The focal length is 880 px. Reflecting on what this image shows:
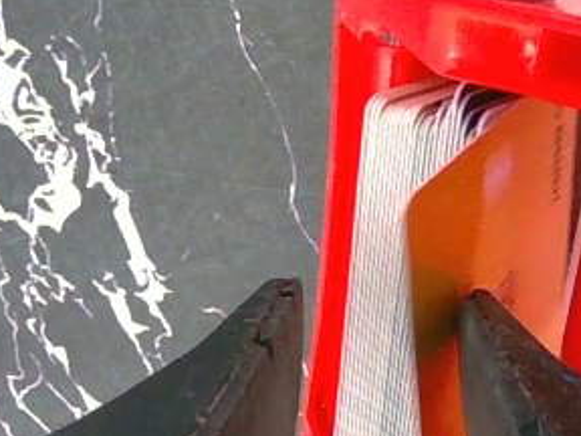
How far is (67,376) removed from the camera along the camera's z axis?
11.72 inches

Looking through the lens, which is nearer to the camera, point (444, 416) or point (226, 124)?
point (444, 416)

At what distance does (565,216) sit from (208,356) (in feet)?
0.279

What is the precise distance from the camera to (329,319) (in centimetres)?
15.8

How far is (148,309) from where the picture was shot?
0.267m

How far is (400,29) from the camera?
0.123 m

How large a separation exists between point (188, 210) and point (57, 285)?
6.4 cm

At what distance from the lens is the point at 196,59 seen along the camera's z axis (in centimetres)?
22.6

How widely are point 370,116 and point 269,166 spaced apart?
0.092 metres

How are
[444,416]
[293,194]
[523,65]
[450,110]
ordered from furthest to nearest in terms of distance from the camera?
[293,194], [444,416], [450,110], [523,65]

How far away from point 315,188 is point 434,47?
0.361 ft

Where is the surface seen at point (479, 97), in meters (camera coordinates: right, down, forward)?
(0.030, -0.019, 0.133)

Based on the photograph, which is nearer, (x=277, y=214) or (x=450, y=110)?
(x=450, y=110)

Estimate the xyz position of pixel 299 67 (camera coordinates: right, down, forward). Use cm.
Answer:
(0.3, -3.6, 21.1)

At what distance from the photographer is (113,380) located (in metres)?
0.286

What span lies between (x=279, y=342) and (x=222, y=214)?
0.392 ft

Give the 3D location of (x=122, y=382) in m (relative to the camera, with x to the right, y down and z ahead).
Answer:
(-0.052, 0.052, 0.285)

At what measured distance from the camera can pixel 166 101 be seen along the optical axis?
0.773ft

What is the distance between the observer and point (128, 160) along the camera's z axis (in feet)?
0.822

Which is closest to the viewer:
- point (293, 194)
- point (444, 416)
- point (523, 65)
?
point (523, 65)

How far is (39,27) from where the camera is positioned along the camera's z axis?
250 millimetres

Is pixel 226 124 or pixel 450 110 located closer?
pixel 450 110
